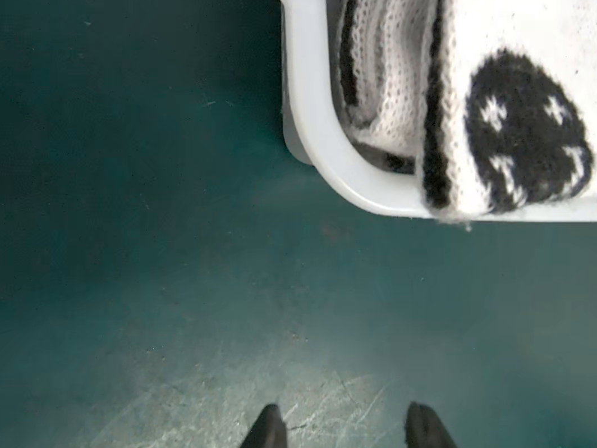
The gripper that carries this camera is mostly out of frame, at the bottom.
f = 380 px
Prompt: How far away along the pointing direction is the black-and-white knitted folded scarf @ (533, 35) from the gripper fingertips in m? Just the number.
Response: 0.093

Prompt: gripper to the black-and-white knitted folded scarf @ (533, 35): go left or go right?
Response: right

